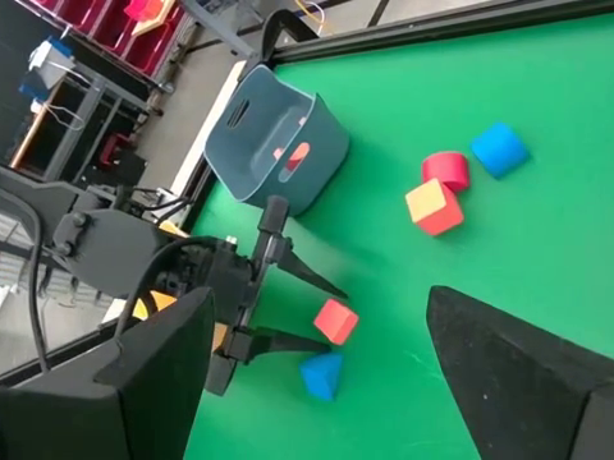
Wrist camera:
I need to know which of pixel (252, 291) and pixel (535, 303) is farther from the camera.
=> pixel (252, 291)
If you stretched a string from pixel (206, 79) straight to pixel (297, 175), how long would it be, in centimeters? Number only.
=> 320.4
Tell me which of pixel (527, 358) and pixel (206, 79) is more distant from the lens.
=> pixel (206, 79)
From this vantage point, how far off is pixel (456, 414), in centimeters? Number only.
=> 28.3
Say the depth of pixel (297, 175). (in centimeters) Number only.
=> 43.6
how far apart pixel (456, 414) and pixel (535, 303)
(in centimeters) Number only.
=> 9.1
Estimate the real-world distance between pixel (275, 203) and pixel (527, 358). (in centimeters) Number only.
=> 30.4
